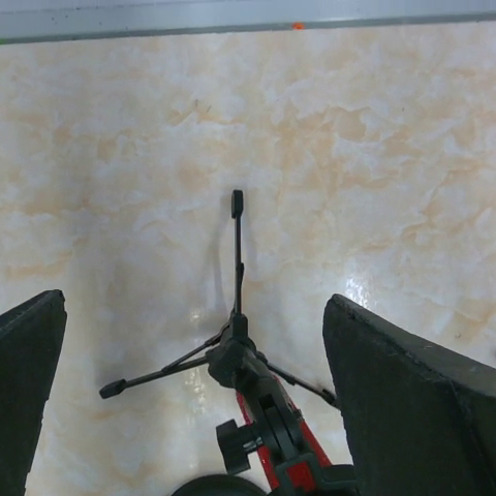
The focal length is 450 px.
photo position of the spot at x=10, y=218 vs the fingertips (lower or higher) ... Higher.
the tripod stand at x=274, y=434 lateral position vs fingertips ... 0.035 metres to the right.
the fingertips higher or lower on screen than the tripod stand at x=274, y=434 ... Higher.
